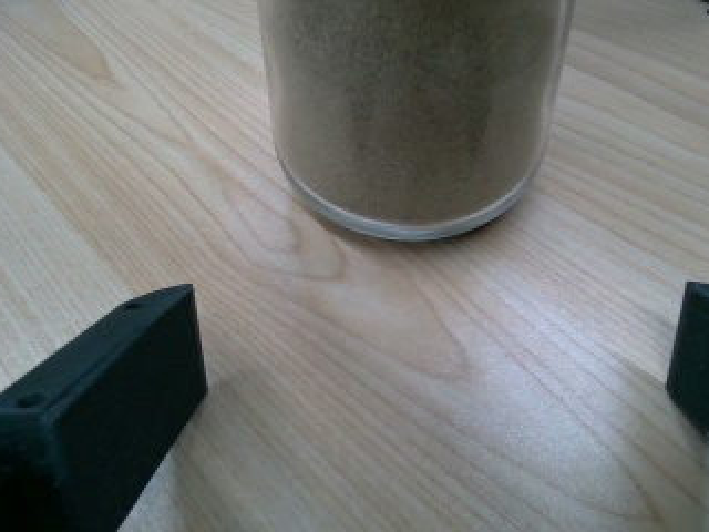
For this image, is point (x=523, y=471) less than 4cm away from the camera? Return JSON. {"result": false}
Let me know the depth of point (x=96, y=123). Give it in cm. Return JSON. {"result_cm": 13.5}
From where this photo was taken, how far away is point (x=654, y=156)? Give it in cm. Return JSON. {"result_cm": 11.9}
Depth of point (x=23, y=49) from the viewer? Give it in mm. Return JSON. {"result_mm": 159}
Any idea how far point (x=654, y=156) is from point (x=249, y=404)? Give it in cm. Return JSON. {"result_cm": 11.5}
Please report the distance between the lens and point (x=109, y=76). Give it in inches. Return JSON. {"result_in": 5.9}
